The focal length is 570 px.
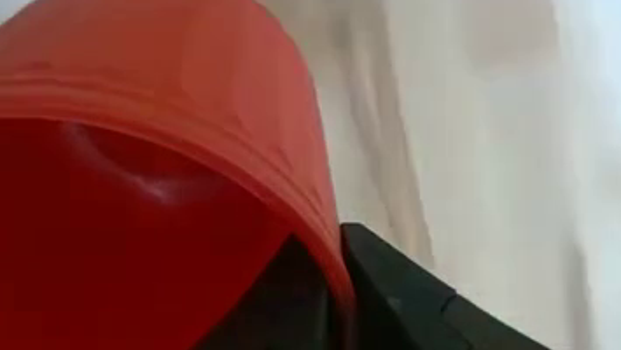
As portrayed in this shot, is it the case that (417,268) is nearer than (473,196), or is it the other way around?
(417,268)

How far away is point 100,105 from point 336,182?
0.576ft

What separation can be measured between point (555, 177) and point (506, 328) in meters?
0.217

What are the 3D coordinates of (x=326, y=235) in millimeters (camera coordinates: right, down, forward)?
(2, 8, 81)

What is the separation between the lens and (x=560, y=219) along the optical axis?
275mm

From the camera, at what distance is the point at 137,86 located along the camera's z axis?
0.079m

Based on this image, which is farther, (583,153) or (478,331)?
(583,153)

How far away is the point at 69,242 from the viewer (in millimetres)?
135

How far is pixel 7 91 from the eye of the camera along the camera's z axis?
0.070 metres

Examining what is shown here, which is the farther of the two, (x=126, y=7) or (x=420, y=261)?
(x=420, y=261)

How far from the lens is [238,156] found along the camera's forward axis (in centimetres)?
7.6

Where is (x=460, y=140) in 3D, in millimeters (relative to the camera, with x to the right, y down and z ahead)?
(65, -15, 249)

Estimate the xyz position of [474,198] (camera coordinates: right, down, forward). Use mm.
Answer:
(74, 10, 260)

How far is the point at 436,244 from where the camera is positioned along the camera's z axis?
263mm

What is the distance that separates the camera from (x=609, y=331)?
30.4 cm

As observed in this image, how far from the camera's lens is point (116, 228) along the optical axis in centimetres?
14.5

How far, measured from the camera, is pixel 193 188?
0.155 m

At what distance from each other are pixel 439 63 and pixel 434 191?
0.056 metres

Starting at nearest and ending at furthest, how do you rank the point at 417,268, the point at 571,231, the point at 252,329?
the point at 252,329
the point at 417,268
the point at 571,231

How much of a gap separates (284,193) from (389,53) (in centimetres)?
16.4

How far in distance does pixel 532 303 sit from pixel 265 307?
248 mm

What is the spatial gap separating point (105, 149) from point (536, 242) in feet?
0.683

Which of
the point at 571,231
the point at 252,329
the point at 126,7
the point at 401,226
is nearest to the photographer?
the point at 252,329
